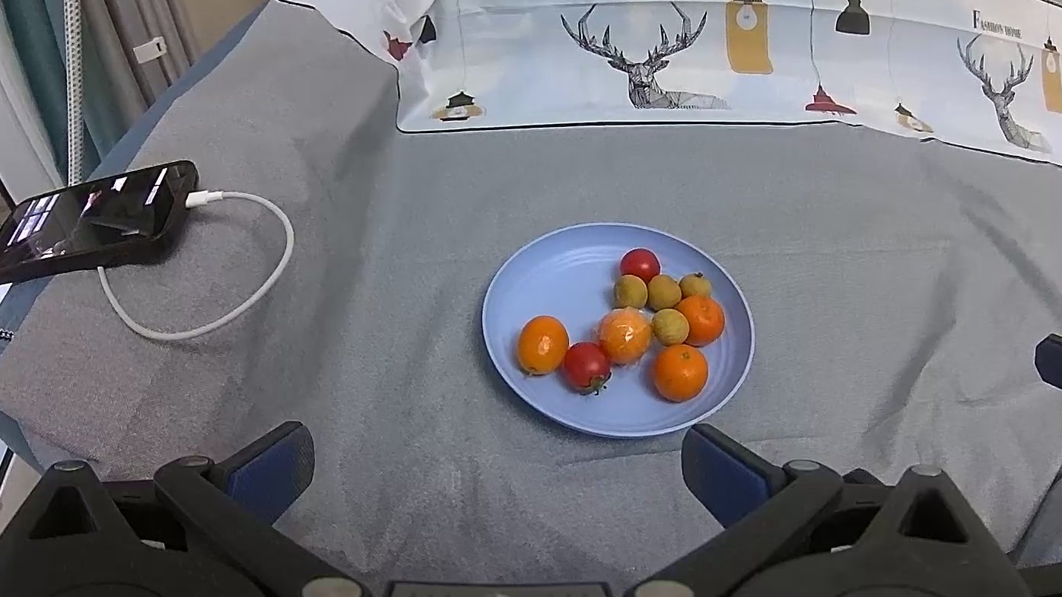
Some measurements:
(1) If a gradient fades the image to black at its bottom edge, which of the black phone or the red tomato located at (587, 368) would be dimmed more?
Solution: the red tomato
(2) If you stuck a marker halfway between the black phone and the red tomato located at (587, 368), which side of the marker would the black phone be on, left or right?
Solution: left
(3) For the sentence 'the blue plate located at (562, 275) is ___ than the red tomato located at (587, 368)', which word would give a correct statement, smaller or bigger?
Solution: bigger
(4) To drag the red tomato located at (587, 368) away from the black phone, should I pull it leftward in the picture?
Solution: no
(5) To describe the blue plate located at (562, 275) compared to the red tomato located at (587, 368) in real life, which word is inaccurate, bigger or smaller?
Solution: smaller
